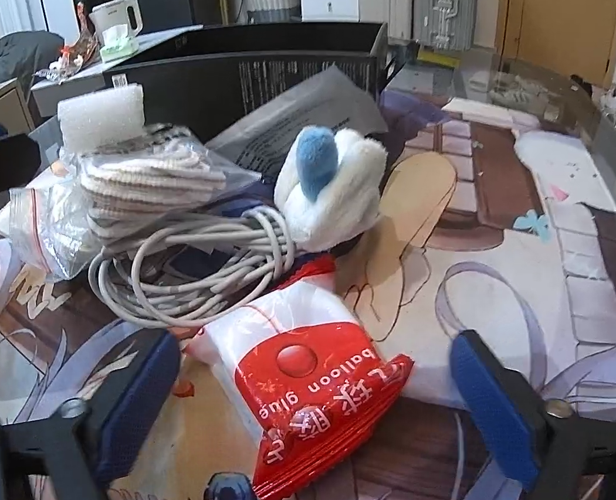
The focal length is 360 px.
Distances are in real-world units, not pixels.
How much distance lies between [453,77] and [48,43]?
2.05m

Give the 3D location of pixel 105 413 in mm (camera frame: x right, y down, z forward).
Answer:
(-45, 37, 65)

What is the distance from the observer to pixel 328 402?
0.09m

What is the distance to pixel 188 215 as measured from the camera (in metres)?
0.13

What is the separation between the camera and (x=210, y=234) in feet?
0.42

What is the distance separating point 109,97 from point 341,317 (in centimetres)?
12.5

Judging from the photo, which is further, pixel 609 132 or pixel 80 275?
pixel 609 132

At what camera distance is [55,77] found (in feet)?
3.26

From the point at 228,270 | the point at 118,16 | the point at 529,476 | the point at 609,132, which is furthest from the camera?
the point at 118,16

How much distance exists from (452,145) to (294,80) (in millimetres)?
125

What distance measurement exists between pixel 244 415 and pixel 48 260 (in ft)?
0.35

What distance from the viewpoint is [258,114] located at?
5.64 inches

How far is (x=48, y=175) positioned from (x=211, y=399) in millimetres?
252

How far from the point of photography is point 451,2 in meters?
1.44

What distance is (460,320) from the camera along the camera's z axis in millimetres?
133

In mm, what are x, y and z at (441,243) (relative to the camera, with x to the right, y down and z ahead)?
(64, -3, 165)

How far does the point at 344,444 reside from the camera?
8.9 cm

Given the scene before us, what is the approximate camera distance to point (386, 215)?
0.18 meters

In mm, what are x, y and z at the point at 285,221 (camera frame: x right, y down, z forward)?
(-8, -10, 130)

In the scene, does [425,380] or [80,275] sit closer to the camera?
[425,380]

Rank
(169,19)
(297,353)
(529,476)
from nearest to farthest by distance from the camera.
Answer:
(529,476) → (297,353) → (169,19)

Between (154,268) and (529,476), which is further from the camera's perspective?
(154,268)

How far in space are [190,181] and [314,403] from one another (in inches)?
3.19
